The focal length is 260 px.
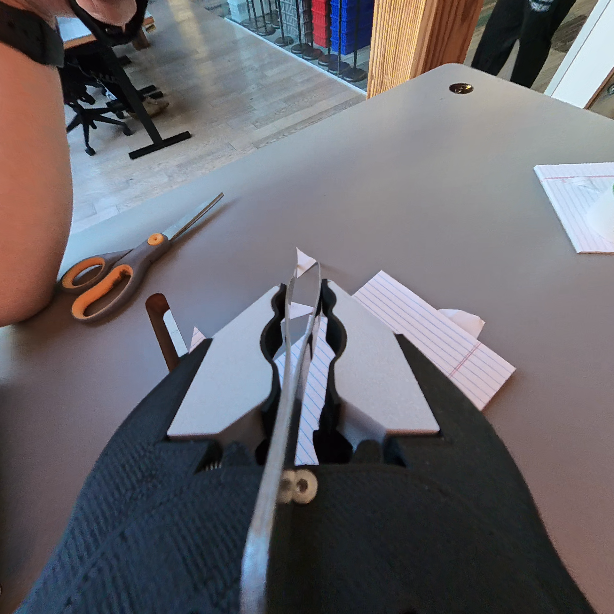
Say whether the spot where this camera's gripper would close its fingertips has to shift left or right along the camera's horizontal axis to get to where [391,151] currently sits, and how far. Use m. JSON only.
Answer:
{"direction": "right", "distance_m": 0.114}

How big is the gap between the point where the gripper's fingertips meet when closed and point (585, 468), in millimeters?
215

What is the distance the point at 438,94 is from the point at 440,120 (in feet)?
0.241

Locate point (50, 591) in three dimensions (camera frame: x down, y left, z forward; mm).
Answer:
(46, 41, 41)

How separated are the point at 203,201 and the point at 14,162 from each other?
16.1 centimetres

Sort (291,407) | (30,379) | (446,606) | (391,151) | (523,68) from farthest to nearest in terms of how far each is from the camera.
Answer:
(523,68) > (391,151) > (30,379) > (291,407) > (446,606)

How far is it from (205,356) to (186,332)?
174 millimetres

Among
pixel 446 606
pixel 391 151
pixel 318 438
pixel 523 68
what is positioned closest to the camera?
pixel 446 606

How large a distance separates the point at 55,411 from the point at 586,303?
45.6cm

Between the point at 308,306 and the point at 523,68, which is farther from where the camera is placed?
the point at 523,68

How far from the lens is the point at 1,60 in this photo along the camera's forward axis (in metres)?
0.177

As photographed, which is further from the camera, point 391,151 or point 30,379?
point 391,151

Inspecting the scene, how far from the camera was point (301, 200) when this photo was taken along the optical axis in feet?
1.019

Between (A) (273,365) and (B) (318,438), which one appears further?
(B) (318,438)

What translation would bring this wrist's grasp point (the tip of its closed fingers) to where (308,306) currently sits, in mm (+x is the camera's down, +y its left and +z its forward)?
(13, -3, 88)

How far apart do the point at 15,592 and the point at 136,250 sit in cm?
26.7

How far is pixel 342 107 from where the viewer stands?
2366 mm

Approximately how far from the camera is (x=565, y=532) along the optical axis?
152 mm

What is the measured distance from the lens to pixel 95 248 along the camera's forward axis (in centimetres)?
30.5

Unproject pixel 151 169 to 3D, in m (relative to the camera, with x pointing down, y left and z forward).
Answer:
(-1.154, 1.310, 2.165)

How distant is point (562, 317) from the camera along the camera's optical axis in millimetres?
214

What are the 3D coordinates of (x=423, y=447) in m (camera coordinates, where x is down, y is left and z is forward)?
(0.033, -0.027, 0.061)

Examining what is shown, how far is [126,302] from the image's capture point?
262 millimetres

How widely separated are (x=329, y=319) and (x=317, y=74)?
11.895ft

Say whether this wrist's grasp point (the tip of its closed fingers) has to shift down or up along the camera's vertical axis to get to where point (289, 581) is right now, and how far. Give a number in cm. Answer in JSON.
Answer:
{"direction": "down", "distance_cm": 5.5}

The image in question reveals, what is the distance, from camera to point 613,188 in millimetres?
229

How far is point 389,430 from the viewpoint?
0.209 ft
